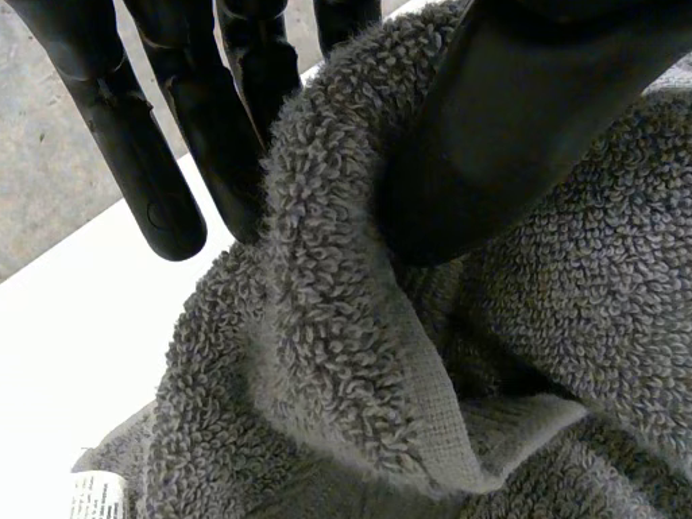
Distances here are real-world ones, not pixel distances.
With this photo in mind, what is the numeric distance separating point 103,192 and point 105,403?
0.321 meters

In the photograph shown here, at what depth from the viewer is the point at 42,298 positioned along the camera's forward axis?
49.0cm

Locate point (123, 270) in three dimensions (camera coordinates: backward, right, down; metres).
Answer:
(-0.465, -0.198, 0.010)

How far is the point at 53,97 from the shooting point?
1.750 ft

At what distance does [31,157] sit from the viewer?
1.777 ft

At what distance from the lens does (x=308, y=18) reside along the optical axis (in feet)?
2.095

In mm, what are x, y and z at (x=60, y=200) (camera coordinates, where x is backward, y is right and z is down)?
(-567, -313, -65)

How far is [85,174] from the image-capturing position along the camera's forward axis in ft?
1.878

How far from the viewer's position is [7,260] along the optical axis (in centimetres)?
56.1

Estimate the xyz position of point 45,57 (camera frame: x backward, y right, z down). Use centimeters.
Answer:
(-51.9, -30.4, -20.5)

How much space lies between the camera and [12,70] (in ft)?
1.669

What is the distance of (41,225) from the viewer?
567mm

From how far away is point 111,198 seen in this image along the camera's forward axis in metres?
0.593
